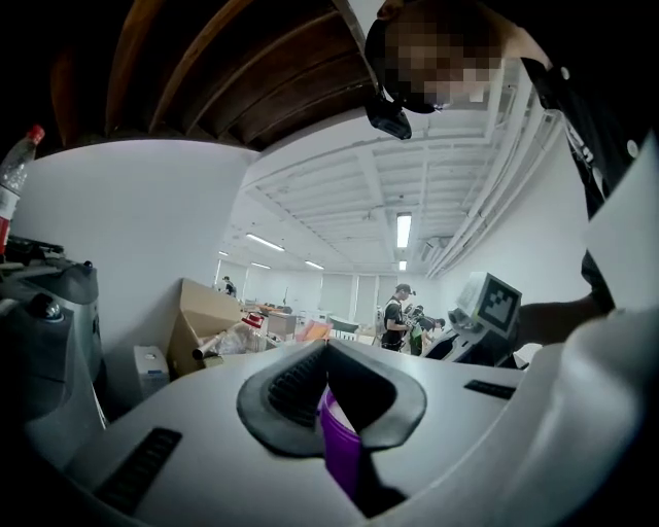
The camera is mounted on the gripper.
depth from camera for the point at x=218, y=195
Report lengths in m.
1.11
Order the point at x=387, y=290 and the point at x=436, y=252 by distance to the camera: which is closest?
point at x=436, y=252
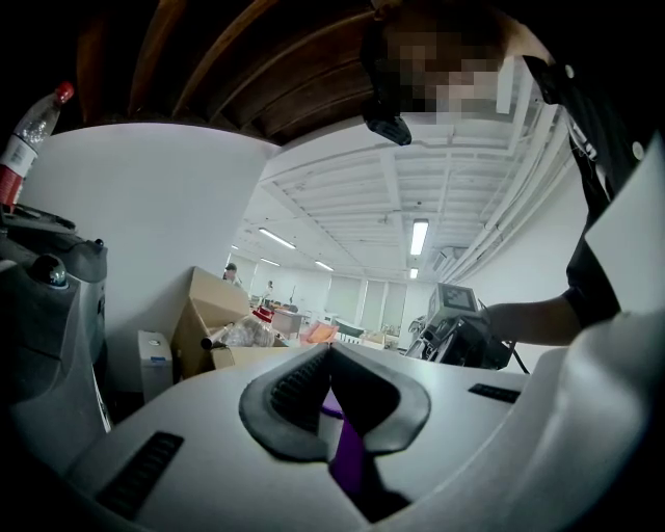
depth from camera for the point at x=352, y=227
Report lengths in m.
2.97
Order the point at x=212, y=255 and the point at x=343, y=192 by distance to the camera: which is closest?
point at x=212, y=255
